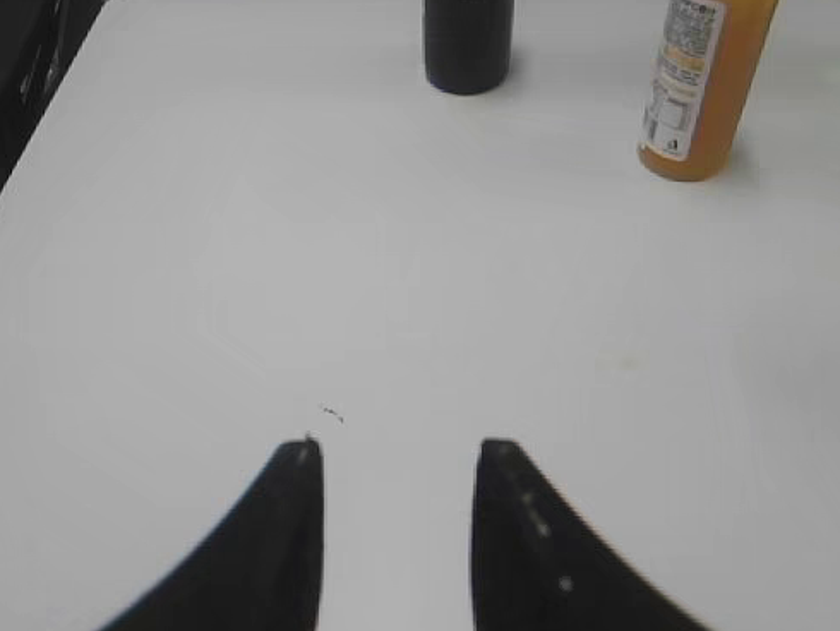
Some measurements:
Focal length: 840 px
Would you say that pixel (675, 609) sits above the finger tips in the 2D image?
no
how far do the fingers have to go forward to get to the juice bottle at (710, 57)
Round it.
about 35 cm
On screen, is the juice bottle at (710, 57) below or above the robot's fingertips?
above
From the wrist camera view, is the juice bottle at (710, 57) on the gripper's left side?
no
